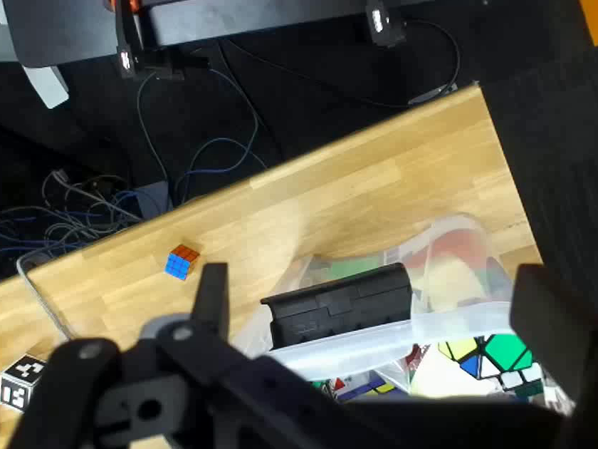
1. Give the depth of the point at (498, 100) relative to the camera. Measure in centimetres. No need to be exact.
About 127 cm
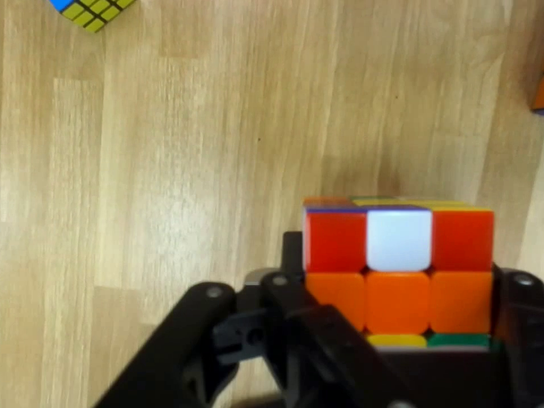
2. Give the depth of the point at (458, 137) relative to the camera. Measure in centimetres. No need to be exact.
About 19 cm
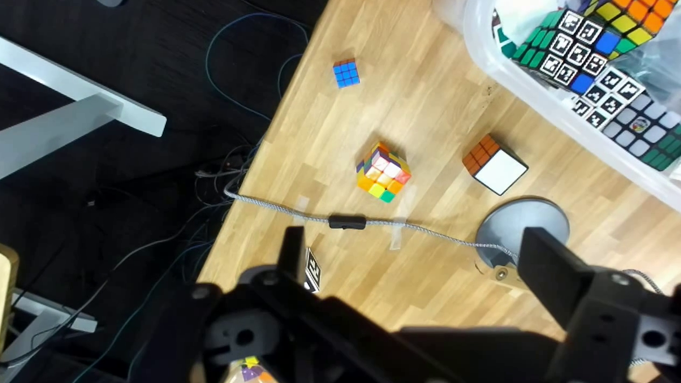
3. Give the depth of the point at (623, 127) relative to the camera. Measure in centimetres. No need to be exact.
About 41 cm
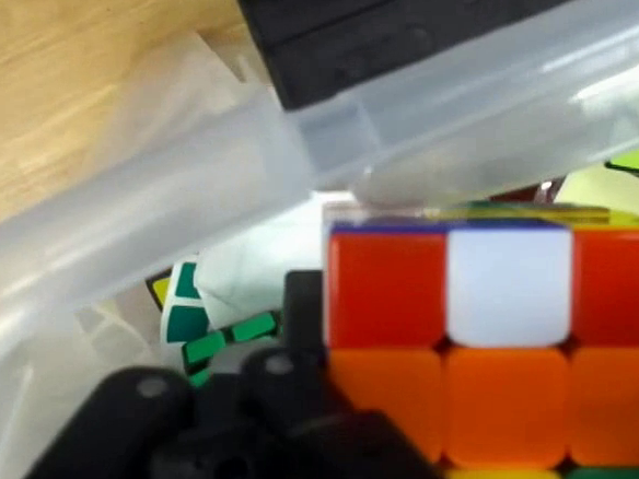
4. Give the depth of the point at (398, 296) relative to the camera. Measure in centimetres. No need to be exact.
About 12 cm
